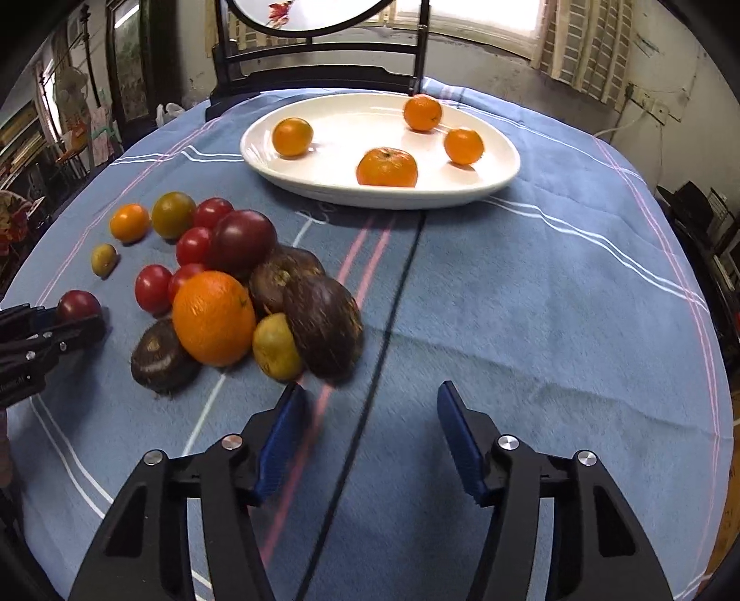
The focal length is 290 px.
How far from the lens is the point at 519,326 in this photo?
14.5 cm

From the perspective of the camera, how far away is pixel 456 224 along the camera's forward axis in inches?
7.33

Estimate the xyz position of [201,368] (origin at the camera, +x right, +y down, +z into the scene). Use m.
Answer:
(-0.089, 0.028, 0.128)

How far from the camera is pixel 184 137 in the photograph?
0.982 ft

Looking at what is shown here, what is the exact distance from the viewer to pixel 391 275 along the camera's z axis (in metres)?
0.16

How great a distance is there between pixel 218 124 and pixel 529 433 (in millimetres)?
503

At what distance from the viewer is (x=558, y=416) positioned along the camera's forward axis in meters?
0.12

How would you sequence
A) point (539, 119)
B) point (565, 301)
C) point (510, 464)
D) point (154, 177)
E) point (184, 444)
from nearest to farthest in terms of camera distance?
point (510, 464) < point (184, 444) < point (565, 301) < point (154, 177) < point (539, 119)

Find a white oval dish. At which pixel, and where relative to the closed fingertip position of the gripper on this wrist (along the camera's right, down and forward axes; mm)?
(490, 185), offset (78, -122, 34)

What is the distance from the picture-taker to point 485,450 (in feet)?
0.24

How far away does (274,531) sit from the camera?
3.52 inches

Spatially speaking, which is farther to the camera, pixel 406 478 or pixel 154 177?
pixel 154 177

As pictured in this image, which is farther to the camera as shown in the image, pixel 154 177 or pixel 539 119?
pixel 539 119

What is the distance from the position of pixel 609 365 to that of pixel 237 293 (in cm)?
21.3

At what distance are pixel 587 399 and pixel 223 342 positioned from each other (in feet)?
0.61

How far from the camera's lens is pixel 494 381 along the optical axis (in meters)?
0.13

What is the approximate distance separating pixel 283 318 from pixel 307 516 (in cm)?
8.7

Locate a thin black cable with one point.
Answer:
[393, 305]

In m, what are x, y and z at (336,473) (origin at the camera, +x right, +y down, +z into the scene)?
(-0.015, 0.067, 0.106)
